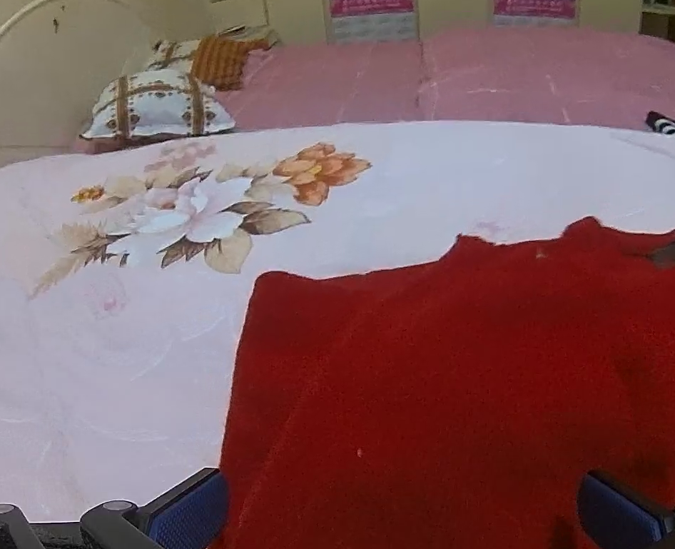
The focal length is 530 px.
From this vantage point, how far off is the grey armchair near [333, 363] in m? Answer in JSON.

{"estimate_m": null}

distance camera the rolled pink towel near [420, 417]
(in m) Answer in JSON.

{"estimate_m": null}

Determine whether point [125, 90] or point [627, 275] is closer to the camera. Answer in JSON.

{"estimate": "point [627, 275]"}

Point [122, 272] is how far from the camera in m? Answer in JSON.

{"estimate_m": 0.315}

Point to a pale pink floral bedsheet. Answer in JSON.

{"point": [13, 367]}

